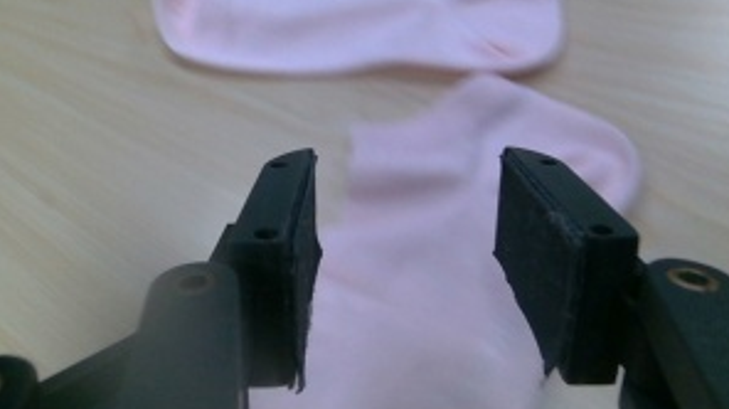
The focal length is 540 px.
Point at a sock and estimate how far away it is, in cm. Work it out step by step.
Location: (447, 11)
Edge pixels: (156, 11), (560, 11)
Size in pixels = 560 - 156 = 404 px
Real size ≈ 20.0 cm
Distance = focal length · real size / size in pixels = 540 · 20.0 / 404 = 26.7 cm
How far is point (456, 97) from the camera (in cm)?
21.5
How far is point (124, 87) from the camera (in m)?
0.246
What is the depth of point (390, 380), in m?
0.154
